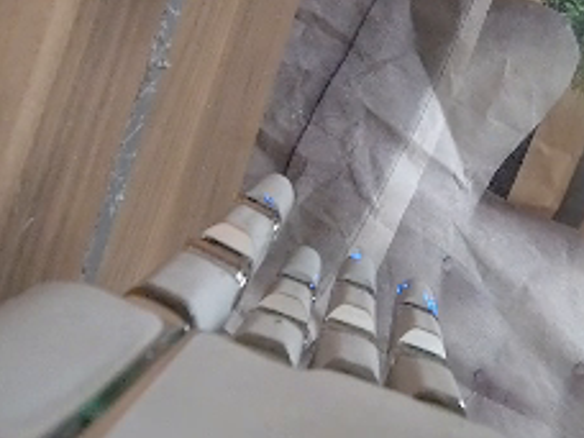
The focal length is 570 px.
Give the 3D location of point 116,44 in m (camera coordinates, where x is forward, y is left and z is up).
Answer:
(0.243, 0.065, 0.063)

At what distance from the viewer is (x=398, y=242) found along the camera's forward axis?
0.509 m

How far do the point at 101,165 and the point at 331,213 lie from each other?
0.282 m

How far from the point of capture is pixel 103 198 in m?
0.273

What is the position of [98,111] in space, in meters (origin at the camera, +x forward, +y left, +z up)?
(0.246, 0.073, 0.039)

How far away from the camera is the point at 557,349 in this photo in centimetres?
49.6

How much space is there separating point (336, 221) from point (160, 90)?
25.0 centimetres

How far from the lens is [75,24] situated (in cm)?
21.3

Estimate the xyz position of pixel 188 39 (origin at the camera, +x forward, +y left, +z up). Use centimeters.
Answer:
(30.9, 4.9, 8.4)

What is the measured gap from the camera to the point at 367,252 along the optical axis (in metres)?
0.508

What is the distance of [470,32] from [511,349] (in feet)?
0.900

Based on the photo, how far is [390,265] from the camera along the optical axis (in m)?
0.507

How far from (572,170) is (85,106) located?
0.433 metres

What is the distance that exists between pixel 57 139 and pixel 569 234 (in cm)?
45.8

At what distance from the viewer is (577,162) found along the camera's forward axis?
500 millimetres

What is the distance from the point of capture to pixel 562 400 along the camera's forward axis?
0.491 m

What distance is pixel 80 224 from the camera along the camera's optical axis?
0.261 m

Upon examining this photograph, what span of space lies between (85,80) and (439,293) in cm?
36.2

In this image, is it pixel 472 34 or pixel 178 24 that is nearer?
pixel 178 24
